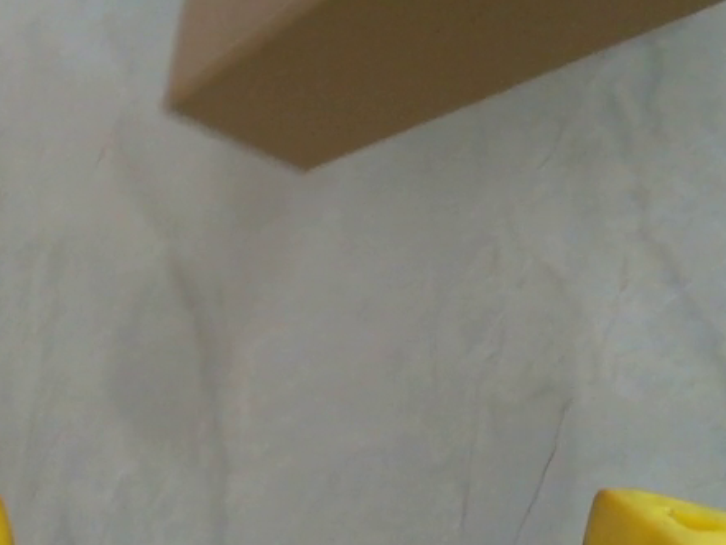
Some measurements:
**Is the spot at (x=204, y=315) nearer the camera than the spot at (x=377, y=78), or is it the reverse? Tell me briefly.**
Closer: the spot at (x=377, y=78)

**Determine whether the spot at (x=190, y=152) or the spot at (x=685, y=254) is closer to the camera. Tell me briefly.**
Going with the spot at (x=685, y=254).

**Nearer to camera: the spot at (x=343, y=407), or the spot at (x=644, y=428)? Tell me briefly.**
It looks like the spot at (x=644, y=428) is nearer.

**distance from camera to the spot at (x=725, y=323)? Tell me briefly.**
179 millimetres, roughly.

